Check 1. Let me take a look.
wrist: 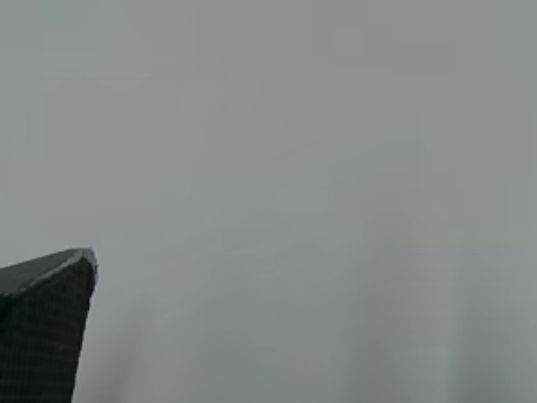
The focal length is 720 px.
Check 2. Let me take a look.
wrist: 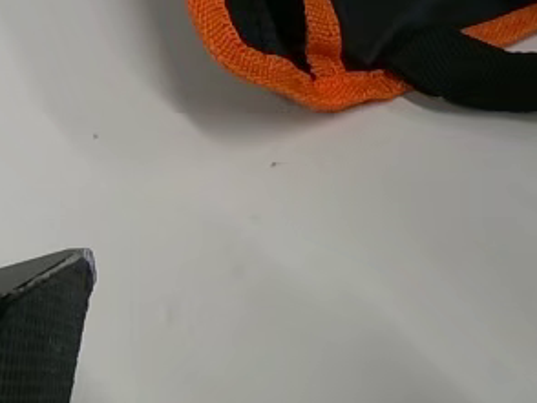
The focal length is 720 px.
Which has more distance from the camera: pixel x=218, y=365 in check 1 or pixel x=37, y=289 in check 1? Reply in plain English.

Of pixel x=37, y=289 in check 1 and pixel x=218, y=365 in check 1, the camera is farther from pixel x=218, y=365 in check 1.

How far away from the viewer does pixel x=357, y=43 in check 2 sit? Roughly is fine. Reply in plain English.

The distance between the lens and pixel x=357, y=43 in check 2 is 19 cm.

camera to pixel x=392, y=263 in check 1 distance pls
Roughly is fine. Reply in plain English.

The distance from the camera to pixel x=392, y=263 in check 1 is 17 cm.

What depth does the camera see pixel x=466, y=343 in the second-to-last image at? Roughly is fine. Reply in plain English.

Pixel x=466, y=343 in the second-to-last image has a depth from the camera of 15 cm.

